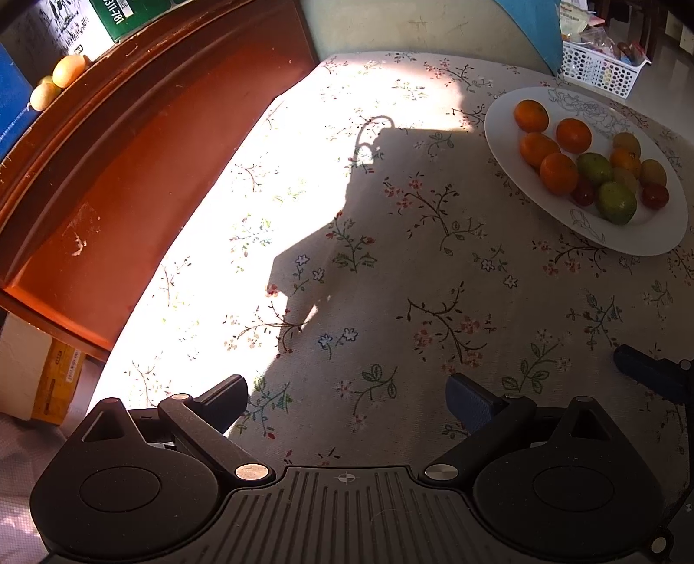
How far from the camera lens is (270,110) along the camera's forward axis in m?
0.31

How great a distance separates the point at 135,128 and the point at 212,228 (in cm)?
11.3

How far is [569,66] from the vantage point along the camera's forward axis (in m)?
0.72

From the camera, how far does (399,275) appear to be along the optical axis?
0.20 meters

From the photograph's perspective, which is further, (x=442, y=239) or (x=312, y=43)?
(x=312, y=43)

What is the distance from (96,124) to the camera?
15.6 cm

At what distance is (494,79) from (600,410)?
1.126 feet

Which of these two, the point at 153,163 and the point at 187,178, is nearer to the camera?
the point at 153,163

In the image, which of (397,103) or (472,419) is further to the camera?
(397,103)

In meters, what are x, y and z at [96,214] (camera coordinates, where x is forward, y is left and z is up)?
(0.187, 0.193, 0.065)

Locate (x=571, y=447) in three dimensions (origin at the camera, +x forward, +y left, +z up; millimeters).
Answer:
(59, -55, -36)

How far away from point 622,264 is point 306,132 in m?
0.29

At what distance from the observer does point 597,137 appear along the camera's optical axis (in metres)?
0.21

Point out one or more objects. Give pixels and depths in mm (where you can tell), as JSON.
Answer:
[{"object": "white basket", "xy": [603, 72]}, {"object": "red-brown wooden cabinet", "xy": [129, 173], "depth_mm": 203}, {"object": "white oval plate", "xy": [651, 242]}]

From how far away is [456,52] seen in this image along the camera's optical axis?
0.954 feet

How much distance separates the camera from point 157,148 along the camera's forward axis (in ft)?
0.72

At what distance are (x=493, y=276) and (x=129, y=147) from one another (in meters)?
0.28

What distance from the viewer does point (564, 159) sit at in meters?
0.17
